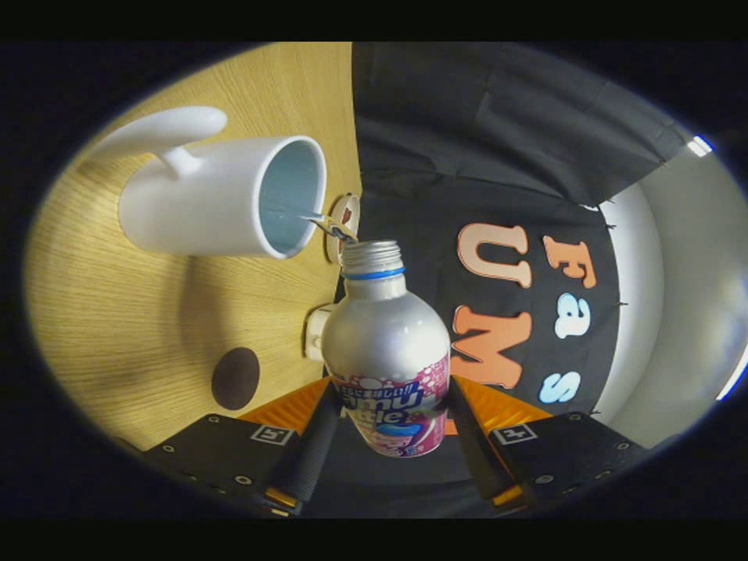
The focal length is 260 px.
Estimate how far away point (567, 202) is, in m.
0.851
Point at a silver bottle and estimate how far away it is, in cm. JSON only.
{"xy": [386, 337], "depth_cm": 10.5}
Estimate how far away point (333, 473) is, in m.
0.716
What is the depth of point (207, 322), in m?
0.186
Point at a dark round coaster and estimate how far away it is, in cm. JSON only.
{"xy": [241, 357], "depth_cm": 25.6}
